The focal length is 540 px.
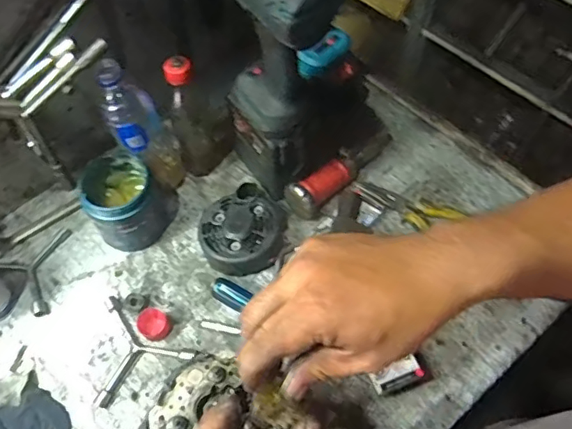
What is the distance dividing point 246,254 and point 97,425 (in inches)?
10.44

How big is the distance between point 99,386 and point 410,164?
0.506 metres

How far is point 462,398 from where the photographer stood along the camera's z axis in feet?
2.012

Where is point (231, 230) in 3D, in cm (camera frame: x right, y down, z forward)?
(-7.0, 2.1, 68.6)

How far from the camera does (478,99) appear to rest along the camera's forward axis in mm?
1779

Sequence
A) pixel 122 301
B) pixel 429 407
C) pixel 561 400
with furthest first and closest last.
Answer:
1. pixel 561 400
2. pixel 122 301
3. pixel 429 407

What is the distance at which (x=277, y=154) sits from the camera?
0.658 m

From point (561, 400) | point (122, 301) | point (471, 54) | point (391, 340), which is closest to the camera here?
point (391, 340)

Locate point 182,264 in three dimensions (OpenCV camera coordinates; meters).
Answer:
(-0.137, 0.066, 0.705)

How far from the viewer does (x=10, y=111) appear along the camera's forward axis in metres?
0.543

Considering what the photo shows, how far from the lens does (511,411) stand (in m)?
1.479

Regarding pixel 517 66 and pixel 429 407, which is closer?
pixel 429 407

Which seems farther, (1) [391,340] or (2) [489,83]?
(2) [489,83]

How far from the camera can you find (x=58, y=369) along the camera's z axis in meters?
0.630

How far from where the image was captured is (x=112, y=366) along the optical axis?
24.77 inches

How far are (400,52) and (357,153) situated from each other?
1.143 m

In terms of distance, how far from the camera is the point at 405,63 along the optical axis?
1.812 m

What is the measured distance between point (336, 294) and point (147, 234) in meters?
0.437

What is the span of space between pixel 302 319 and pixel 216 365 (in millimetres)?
165

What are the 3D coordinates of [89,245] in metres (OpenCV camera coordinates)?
(-0.270, 0.043, 0.721)

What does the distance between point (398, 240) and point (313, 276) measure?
6.5cm

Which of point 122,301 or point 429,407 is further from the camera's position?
point 122,301

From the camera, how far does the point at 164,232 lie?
2.345 ft
